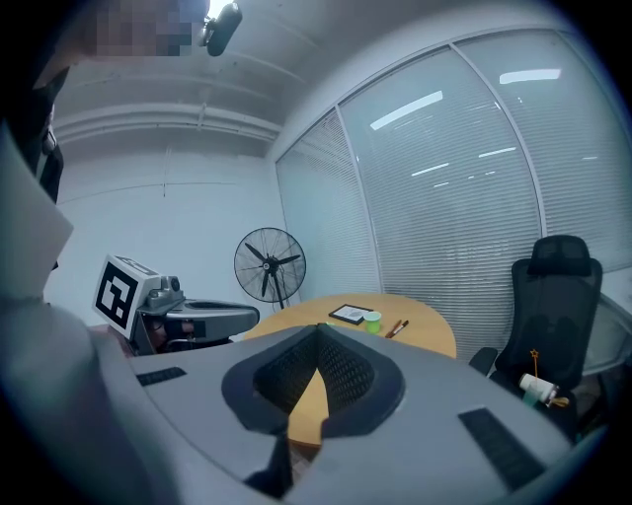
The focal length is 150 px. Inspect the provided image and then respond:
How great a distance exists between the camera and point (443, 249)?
74.3 cm

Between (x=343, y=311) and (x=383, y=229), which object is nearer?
(x=343, y=311)

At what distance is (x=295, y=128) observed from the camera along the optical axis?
56.10 inches

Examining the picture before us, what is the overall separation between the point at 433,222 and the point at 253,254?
154.3 cm

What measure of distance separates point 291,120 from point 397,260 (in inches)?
75.21

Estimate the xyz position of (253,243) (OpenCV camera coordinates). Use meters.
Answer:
(-0.655, -0.086, 1.461)

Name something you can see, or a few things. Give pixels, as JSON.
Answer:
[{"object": "star", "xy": [534, 353]}]

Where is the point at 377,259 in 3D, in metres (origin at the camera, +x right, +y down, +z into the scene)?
(0.453, 0.063, 1.077)

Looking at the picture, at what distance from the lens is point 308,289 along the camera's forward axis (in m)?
1.731

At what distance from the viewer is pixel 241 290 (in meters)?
1.565

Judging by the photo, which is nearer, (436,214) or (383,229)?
(436,214)

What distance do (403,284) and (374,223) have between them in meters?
0.489

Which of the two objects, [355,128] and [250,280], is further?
[250,280]

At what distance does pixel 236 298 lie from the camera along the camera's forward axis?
1.526 m

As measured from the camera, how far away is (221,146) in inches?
62.36

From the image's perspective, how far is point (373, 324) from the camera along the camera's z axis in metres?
0.551

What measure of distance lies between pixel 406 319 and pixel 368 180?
94.0cm

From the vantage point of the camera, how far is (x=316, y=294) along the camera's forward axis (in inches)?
64.69
